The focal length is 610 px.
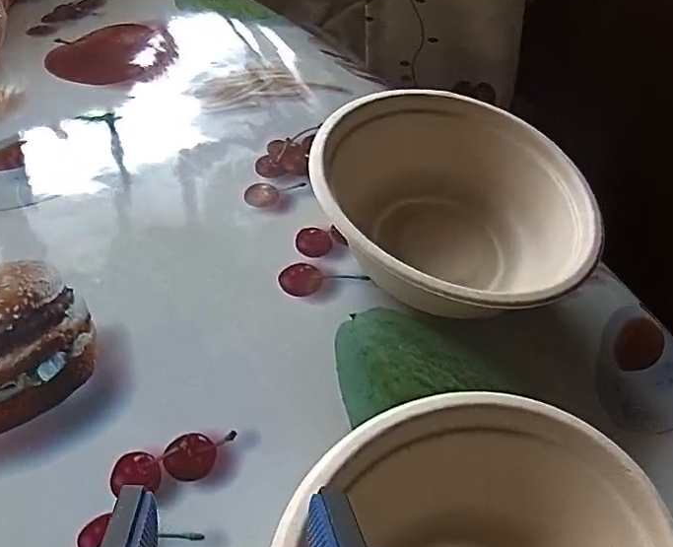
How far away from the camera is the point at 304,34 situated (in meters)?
0.423

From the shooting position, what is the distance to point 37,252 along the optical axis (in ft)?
0.824

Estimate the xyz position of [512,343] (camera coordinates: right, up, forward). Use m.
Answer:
(0.081, -0.030, 0.270)

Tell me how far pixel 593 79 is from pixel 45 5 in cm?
78.9

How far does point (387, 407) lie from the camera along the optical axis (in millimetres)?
237

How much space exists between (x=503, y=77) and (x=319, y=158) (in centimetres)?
36.5

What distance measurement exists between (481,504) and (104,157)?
24.9 cm

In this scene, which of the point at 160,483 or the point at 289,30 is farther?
the point at 289,30

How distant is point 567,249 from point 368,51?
341mm

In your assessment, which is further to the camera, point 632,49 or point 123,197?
point 632,49

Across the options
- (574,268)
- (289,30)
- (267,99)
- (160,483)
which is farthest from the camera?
(289,30)

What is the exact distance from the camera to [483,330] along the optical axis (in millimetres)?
272

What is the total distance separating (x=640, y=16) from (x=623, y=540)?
857 millimetres

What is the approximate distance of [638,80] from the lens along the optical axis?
0.823m

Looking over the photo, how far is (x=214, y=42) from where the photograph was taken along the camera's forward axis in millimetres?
397

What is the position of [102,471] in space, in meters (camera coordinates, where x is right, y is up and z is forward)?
(-0.080, -0.068, 0.192)

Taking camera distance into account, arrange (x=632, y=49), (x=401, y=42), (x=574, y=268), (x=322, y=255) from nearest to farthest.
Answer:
(x=574, y=268), (x=322, y=255), (x=401, y=42), (x=632, y=49)

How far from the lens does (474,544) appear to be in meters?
0.196

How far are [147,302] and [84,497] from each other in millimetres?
90

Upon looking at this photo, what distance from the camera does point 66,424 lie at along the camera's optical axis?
0.658 feet

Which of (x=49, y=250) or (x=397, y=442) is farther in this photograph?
(x=49, y=250)

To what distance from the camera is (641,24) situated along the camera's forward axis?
783 mm

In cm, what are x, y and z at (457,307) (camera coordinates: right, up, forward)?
(4.7, -1.2, 23.3)
